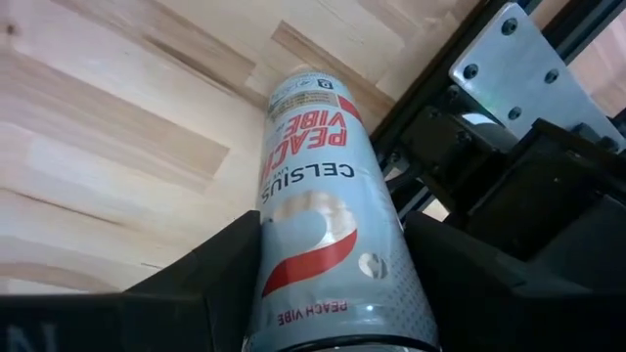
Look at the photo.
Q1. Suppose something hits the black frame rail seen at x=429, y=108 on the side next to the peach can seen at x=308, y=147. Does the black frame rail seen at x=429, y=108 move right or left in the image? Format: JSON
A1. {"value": "right"}

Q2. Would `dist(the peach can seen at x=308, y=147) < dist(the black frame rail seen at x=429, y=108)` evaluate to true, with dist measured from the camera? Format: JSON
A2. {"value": "yes"}

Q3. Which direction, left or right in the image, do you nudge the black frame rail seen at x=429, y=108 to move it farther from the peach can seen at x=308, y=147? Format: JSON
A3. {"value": "right"}

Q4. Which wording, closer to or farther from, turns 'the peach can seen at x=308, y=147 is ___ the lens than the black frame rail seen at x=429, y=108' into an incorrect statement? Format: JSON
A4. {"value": "farther from"}

